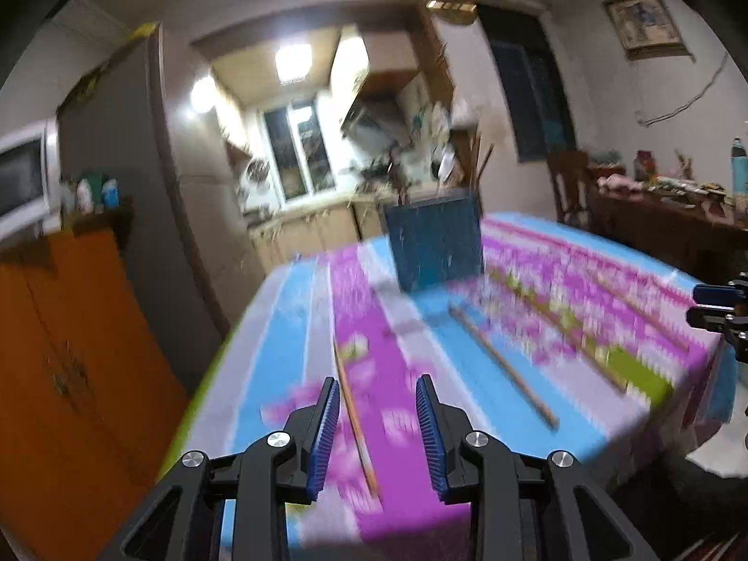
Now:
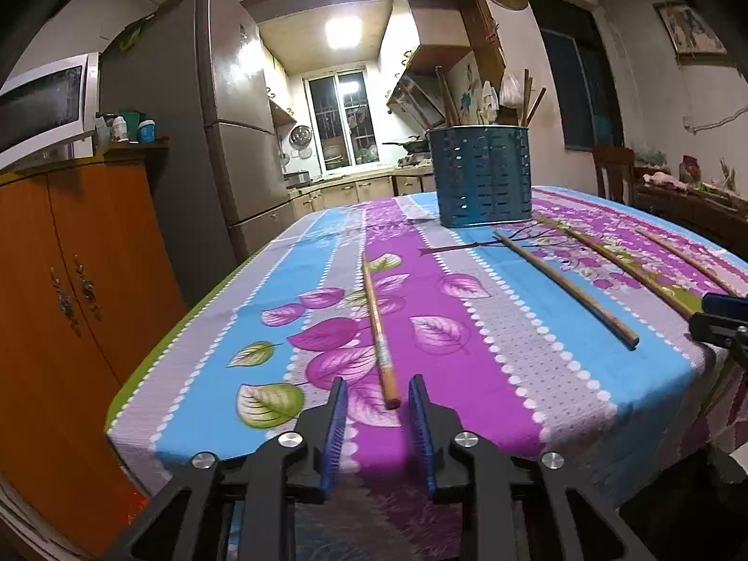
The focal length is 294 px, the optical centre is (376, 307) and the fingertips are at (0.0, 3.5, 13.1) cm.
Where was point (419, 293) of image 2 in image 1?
[387, 389]
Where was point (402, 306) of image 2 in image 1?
[374, 405]
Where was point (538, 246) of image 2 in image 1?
[487, 315]
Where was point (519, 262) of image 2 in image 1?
[469, 344]
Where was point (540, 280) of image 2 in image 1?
[485, 366]
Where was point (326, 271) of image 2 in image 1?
[305, 362]
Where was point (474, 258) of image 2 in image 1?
[431, 342]
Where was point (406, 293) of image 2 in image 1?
[376, 391]
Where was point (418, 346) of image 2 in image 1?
[389, 445]
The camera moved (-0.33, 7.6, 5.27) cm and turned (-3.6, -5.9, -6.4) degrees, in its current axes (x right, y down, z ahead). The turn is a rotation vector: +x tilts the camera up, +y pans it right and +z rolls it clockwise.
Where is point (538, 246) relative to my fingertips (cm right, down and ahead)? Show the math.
Same point in image 1: (487, 315)
Lens distortion: too large to triangulate
Depth by eye: about 28.3 cm
Right of the camera: about 17.9 cm
Down from the camera: about -6.8 cm
Offset = (right, down, depth) - fingertips = (17.9, -6.8, 28.3) - (0.0, 3.5, 13.1) = (17.9, -10.3, 15.2) cm
Between the fingers? no
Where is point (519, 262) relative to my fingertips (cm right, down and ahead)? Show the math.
Same point in image 1: (469, 344)
Lens distortion: too large to triangulate
Depth by eye: about 25.0 cm
Right of the camera: about 13.5 cm
Down from the camera: about -4.2 cm
Offset = (right, down, depth) - fingertips = (13.5, -4.2, 25.0) - (0.0, 3.5, 13.1) = (13.5, -7.7, 11.9) cm
Between the fingers? no
